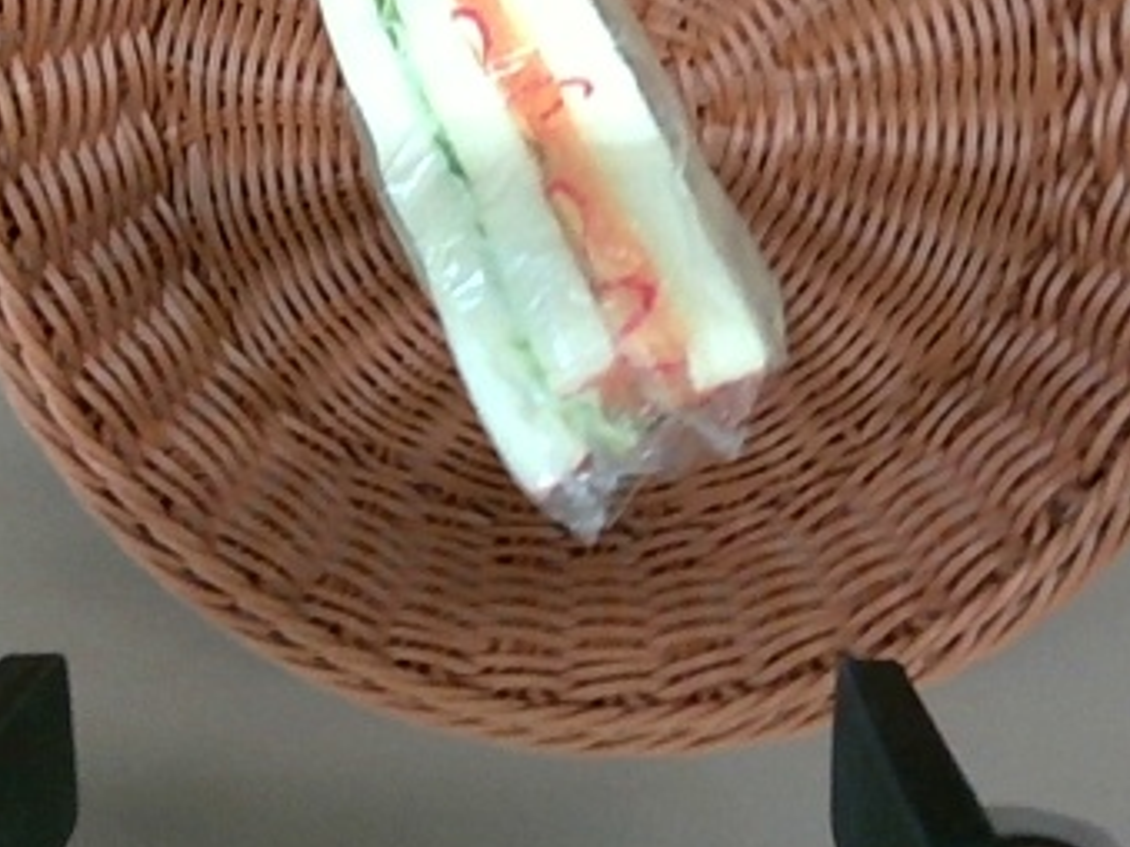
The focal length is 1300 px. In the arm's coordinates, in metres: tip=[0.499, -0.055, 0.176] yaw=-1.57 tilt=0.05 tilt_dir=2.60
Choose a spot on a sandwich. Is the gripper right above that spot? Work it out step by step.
Sandwich: pixel (535, 181)
Where the gripper would land: (527, 322)
Offset right in the picture ≈ 0.007 m
Offset up in the picture ≈ 0.052 m
Picture right, in the arm's axes = (cos(yaw), sin(yaw)) = (cos(-1.57), sin(-1.57)) = (0.001, -1.000)
Picture up, in the arm's axes = (-sin(yaw), cos(yaw)) = (1.000, 0.001)
Move = offset right · picture right + offset up · picture up = 0.007 · (0.001, -1.000) + 0.052 · (1.000, 0.001) = (0.052, -0.007) m
New position = tip + move = (0.499, -0.055) + (0.052, -0.007) = (0.551, -0.062) m
Length of the move = √(0.052² + (-0.007)²) = 0.052 m
Lined up (within 0.02 m)? 0.052 ≥ 0.02, so no
